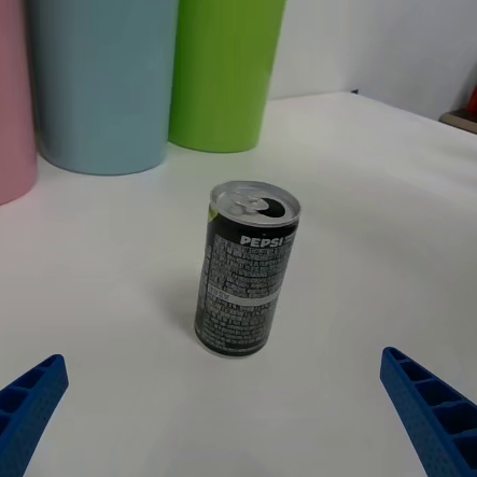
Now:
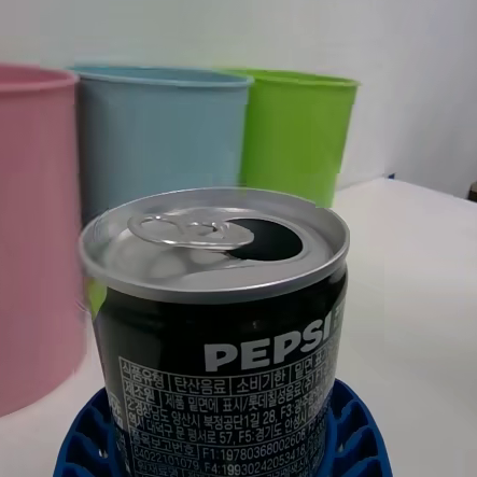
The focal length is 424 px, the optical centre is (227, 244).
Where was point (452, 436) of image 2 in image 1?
[325, 256]
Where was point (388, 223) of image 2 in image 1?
[334, 125]
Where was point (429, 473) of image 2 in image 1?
[297, 273]
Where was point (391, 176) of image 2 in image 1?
[354, 91]
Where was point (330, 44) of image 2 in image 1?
out of view
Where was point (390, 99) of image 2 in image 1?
[354, 10]
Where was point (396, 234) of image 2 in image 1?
[339, 133]
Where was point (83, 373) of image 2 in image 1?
[32, 198]
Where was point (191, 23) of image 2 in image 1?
out of view
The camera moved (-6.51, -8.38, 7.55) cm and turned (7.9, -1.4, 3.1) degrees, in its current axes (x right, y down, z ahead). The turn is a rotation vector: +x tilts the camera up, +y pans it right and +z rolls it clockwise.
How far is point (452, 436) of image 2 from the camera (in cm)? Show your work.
In image 1: (325, 256)
Lens distortion: small
With the camera's turn undone = (325, 256) rotated by (-7.9, 1.4, -3.1) degrees = (339, 310)
Shift in y = 310 - 436 = -126 px
Pixels from centre = 310 - 244 = 66 px
Depth = (focal length * move down - pixels from centre * move ahead) / shift = (424 * (-8.38) - 66 * 7.55) / (-126) = (-3553.12 - 498.3) / (-126) = -4051.42 / (-126) = 32.2 cm
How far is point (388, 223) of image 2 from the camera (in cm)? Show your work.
In image 1: (334, 125)
Lens distortion: small
With the camera's turn undone = (334, 125) rotated by (-7.9, 1.4, -3.1) degrees = (337, 180)
Shift in x = 337 - 388 = -51 px
Pixels from centre = 337 - 227 = 110 px
Depth = (focal length * move right - pixels from centre * move ahead) / shift = (424 * (-6.51) - 110 * 7.55) / (-51) = (-2760.24 - 830.5) / (-51) = -3590.74 / (-51) = 70.4 cm
